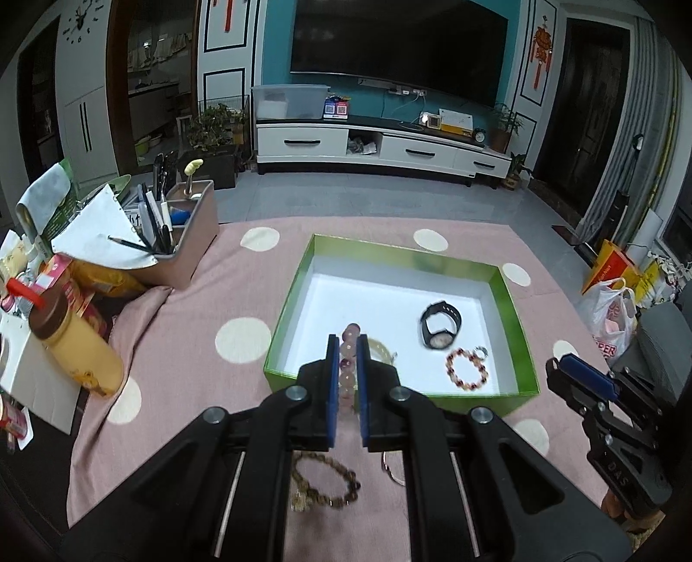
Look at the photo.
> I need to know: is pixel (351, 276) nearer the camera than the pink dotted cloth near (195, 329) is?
no
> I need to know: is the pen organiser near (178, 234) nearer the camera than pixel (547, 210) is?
yes
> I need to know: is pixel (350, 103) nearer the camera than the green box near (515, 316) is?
no
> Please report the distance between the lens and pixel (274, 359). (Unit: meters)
0.236 m
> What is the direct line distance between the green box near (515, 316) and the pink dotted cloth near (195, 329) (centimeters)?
40.9 cm
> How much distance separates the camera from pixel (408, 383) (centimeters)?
28.1 cm
